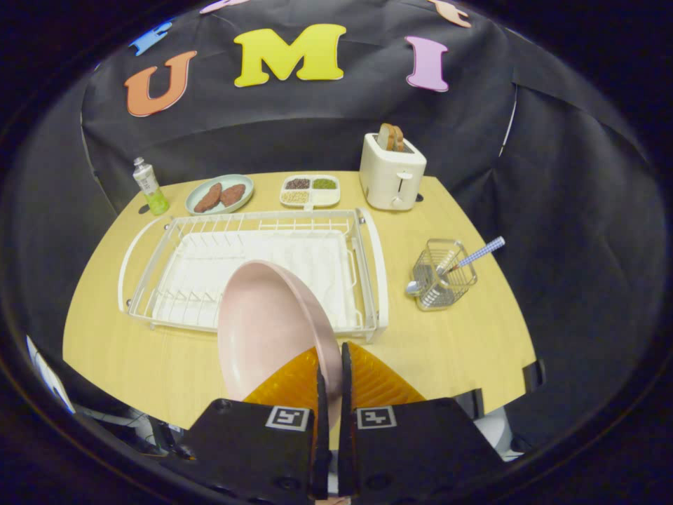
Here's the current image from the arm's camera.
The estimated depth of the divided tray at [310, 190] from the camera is 60.9cm.
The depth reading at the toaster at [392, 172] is 46.6cm.
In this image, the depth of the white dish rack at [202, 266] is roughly 40.0cm.
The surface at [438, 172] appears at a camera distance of 80.5cm.
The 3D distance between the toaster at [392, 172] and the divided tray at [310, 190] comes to 24.4cm.
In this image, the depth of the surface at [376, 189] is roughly 51.7cm.
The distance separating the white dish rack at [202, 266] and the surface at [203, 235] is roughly 10.8cm.
